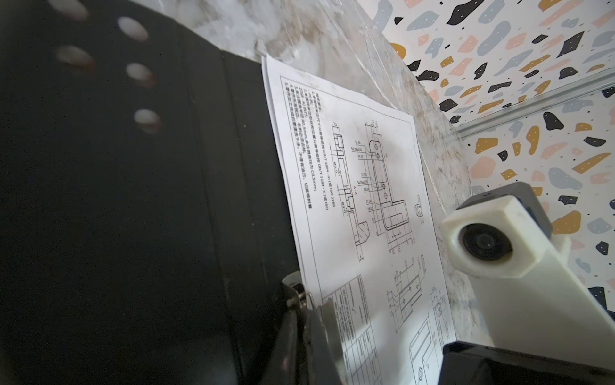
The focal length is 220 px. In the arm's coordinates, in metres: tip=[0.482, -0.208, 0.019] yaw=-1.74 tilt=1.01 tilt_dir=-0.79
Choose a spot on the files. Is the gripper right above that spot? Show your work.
Files: at (349, 183)
Going straight down, the gripper lands at: (293, 325)
Offset right in the image ≈ 0.049 m
Offset up in the image ≈ 0.076 m
Image right, in the arm's axes = (cos(yaw), sin(yaw)) = (cos(-1.74), sin(-1.74)) = (-0.168, -0.986)
Image up, in the arm's axes = (-sin(yaw), cos(yaw)) = (0.986, -0.168)
Move = offset right × image right + offset up × image up = 0.049 × (-0.168, -0.986) + 0.076 × (0.986, -0.168) = (0.067, -0.061) m
Target = tip + move = (0.482, -0.208) + (0.067, -0.061) = (0.549, -0.269) m
Distance to move = √(0.067² + (-0.061)²) = 0.091 m
Lined up (within 0.02 m)? 0.091 ≥ 0.02, so no
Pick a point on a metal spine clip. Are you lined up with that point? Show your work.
Metal spine clip: at (299, 293)
Going straight down, the gripper lands at: (293, 325)
Offset right in the image ≈ 0.002 m
Offset up in the image ≈ 0.013 m
Image right, in the arm's axes = (cos(yaw), sin(yaw)) = (cos(-1.74), sin(-1.74)) = (-0.168, -0.986)
Image up, in the arm's axes = (-sin(yaw), cos(yaw)) = (0.986, -0.168)
Move = offset right × image right + offset up × image up = 0.002 × (-0.168, -0.986) + 0.013 × (0.986, -0.168) = (0.012, -0.004) m
Target = tip + move = (0.482, -0.208) + (0.012, -0.004) = (0.494, -0.212) m
Distance to move = √(0.012² + (-0.004)²) = 0.013 m
Lined up (within 0.02 m)? 0.013 < 0.02, so yes
